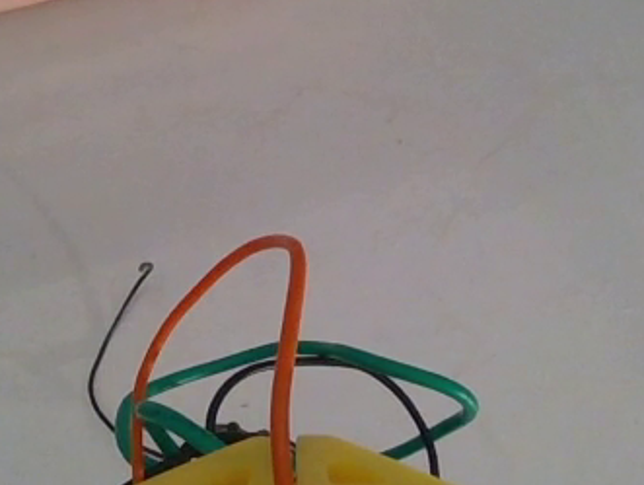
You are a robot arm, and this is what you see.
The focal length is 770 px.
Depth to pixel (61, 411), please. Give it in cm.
It's roughly 29.1cm from the lens.
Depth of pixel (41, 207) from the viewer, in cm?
Around 31.1cm.
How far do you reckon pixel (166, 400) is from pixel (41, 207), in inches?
It comes to 3.7in.
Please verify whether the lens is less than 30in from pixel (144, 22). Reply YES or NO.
YES
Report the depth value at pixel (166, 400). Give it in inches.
That's 11.7in.
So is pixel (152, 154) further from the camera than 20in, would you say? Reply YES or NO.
NO
